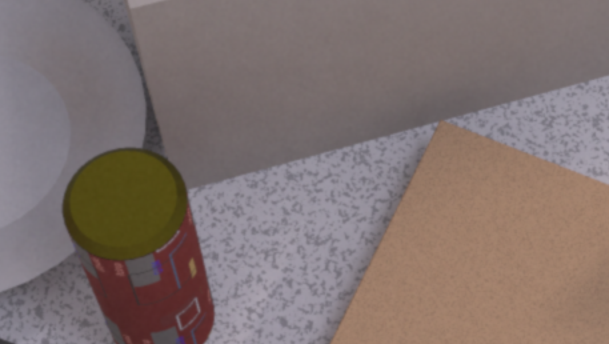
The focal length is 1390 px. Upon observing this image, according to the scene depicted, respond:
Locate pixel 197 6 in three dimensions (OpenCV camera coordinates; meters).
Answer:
(-0.046, -0.071, 0.597)

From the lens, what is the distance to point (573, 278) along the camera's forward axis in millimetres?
668

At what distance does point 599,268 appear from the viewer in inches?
26.39

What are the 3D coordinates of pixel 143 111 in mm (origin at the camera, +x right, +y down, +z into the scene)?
(-85, -32, 735)

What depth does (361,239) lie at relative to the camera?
71.8 centimetres

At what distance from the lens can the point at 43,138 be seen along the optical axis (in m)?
0.749

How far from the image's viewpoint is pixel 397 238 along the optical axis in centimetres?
68.2

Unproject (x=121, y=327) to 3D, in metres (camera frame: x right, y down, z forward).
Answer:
(-0.085, 0.072, 0.647)

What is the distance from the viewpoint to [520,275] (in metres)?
0.670

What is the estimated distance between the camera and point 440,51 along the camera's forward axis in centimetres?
68.6

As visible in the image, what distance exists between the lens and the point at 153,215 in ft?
1.899

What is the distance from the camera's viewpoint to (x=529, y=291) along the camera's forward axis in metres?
0.666
